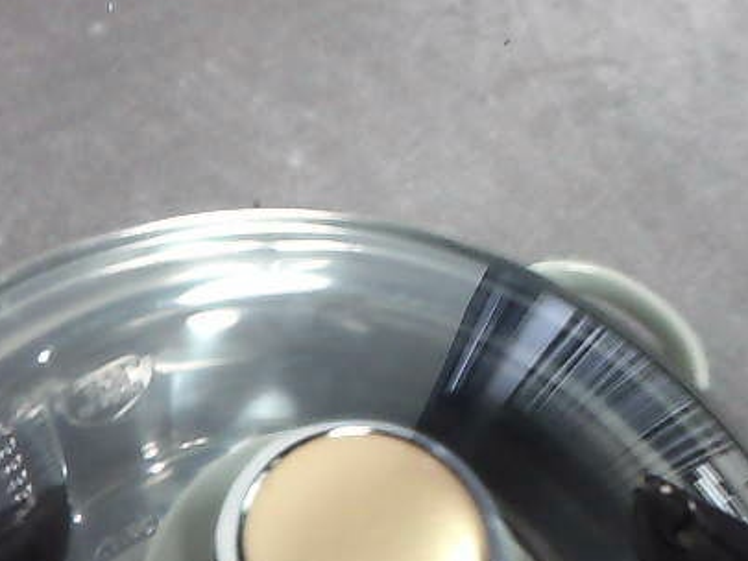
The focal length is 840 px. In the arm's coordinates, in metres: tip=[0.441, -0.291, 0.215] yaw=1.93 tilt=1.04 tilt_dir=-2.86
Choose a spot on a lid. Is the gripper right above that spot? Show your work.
Lid: pixel (39, 421)
Spot straight below the gripper: (350, 524)
Error right in the image ~ -0.073 m
Error up in the image ~ 0.056 m
Image right, in the arm's axes = (cos(yaw), sin(yaw)) = (cos(1.93), sin(1.93)) = (-0.352, 0.936)
Image up, in the arm's axes = (-sin(yaw), cos(yaw)) = (-0.936, -0.352)
Move = error right * image right + error up * image up = -0.073 * (-0.352, 0.936) + 0.056 * (-0.936, -0.352) = (-0.027, -0.088) m
New position = tip + move = (0.441, -0.291) + (-0.027, -0.088) = (0.414, -0.379) m
Length of the move = sqrt((-0.027)**2 + (-0.088)**2) = 0.092 m
Lined up (within 0.02 m)? 0.092 >= 0.02, so no
